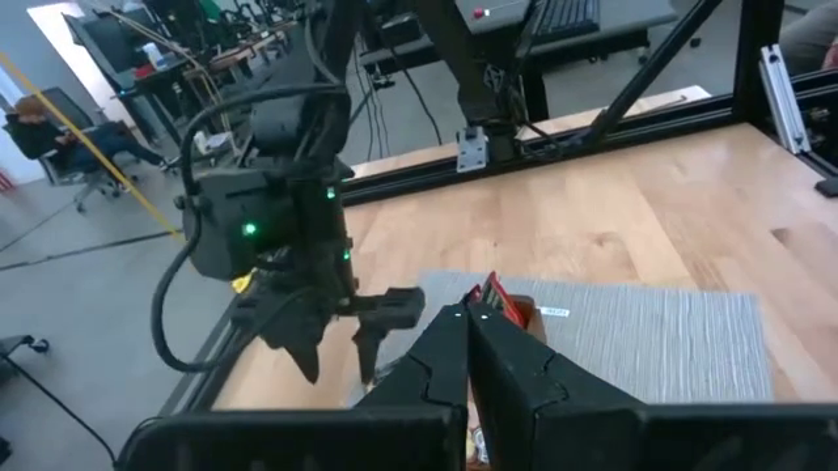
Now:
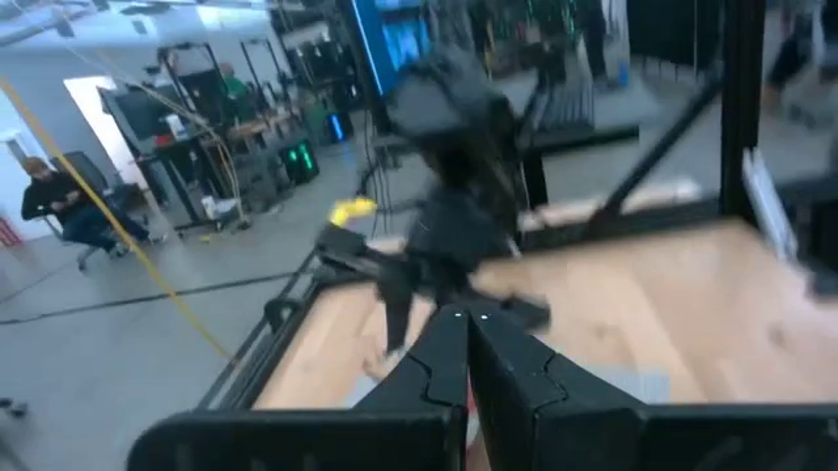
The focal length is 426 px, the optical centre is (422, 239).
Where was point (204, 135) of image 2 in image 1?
[186, 64]
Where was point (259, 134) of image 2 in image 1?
[244, 61]
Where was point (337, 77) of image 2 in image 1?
out of view
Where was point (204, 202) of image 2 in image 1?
[195, 137]
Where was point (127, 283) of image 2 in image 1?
[127, 223]
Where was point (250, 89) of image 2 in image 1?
[229, 11]
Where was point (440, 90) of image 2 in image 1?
out of view
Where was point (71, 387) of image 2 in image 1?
[88, 324]
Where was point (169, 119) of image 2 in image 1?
[146, 48]
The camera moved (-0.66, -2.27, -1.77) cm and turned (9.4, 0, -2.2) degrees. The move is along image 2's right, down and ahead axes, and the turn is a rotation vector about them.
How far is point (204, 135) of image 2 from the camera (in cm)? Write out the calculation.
In image 1: (186, 64)
Lens distortion: small
Without the rotation = (186, 64) rotated by (-9.4, 0, 2.2) degrees = (204, 133)
Shift in y = 133 - 135 = -2 px, too small to triangulate
Depth by eye ≈ 435.4 cm
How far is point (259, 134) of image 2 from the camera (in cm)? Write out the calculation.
In image 1: (244, 61)
Lens distortion: small
Without the rotation = (244, 61) rotated by (-9.4, 0, 2.2) degrees = (259, 132)
Shift in y = 132 - 134 = -2 px, too small to triangulate
Depth by eye ≈ 483.6 cm
